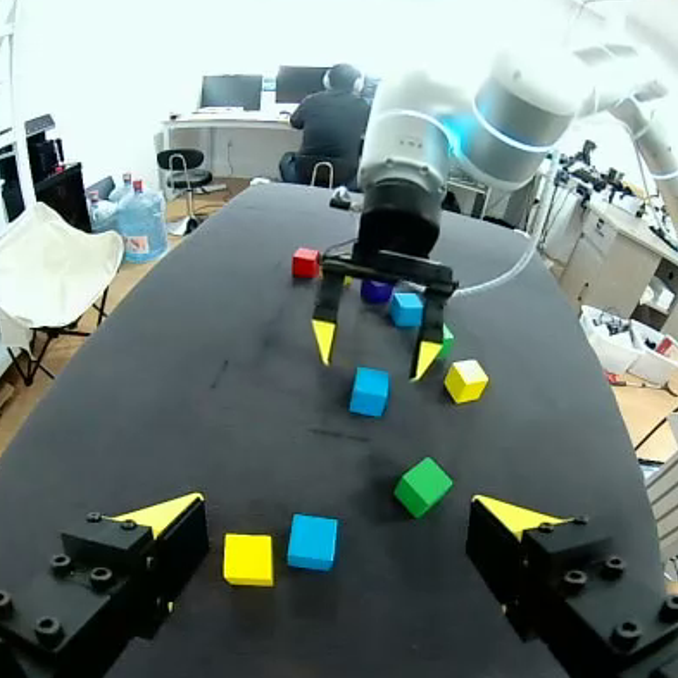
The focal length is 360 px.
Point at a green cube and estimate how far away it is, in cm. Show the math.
Location: (425, 482)
Edges: (404, 505), (441, 468)
Apparent size = sqrt((441 - 404)^2 + (505 - 468)^2) = 52 px
True size: about 4.0 cm
Distance = focal length * true size / apparent size = 360 * 4.0 / 52 = 27.7 cm
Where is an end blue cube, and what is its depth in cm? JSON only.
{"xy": [406, 309], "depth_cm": 42.0}
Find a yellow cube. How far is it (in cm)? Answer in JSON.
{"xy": [466, 378], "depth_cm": 34.3}
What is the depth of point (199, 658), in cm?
16.9
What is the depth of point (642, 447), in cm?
129.6
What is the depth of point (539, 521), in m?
0.077
